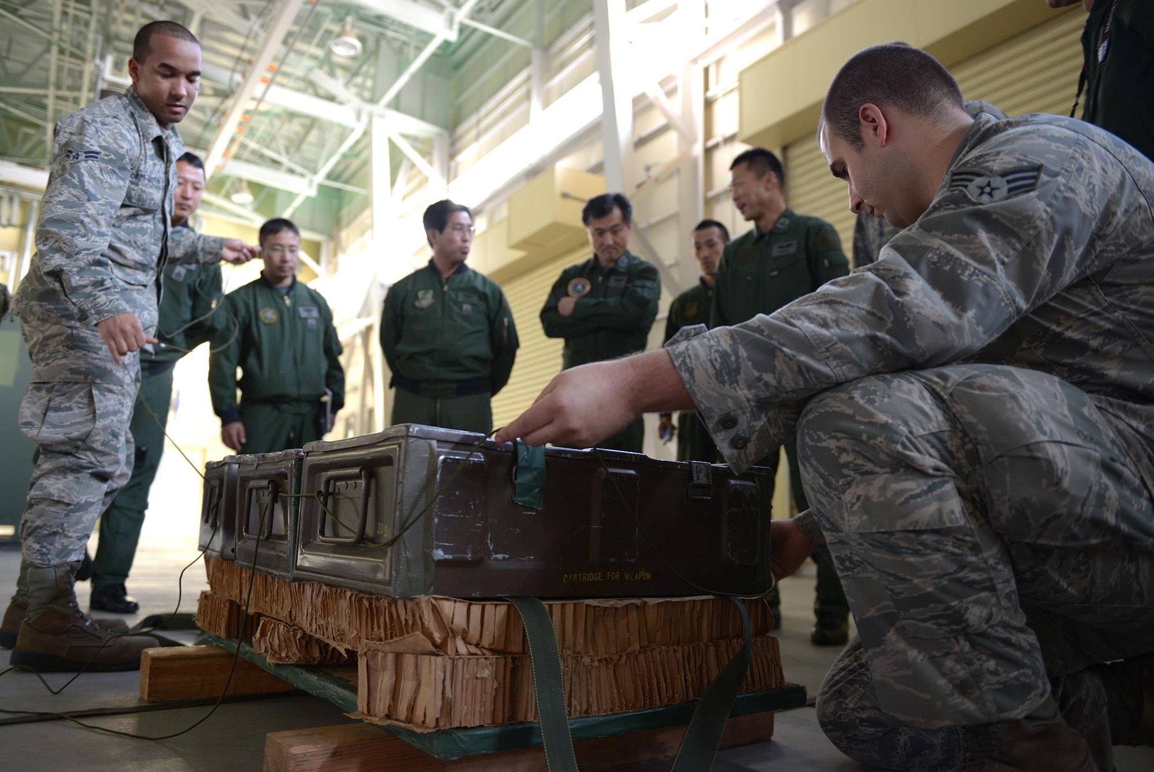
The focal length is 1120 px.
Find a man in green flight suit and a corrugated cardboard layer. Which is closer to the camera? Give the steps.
Man in green flight suit: at (765, 289), depth ≈ 360.5 cm
Corrugated cardboard layer: at (486, 616), depth ≈ 155.2 cm
Comparison: 155.2 < 360.5
Answer: corrugated cardboard layer
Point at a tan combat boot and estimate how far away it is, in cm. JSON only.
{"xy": [69, 630], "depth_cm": 243.9}
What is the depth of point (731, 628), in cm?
185.5
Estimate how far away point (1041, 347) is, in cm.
158.0
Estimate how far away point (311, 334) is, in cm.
431.2
